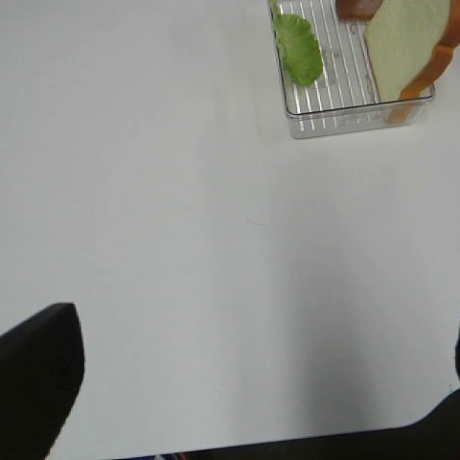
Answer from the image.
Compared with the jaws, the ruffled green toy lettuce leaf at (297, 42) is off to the right.
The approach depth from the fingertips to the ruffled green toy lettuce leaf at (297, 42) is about 38 cm.
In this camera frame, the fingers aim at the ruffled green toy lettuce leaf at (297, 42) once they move up.
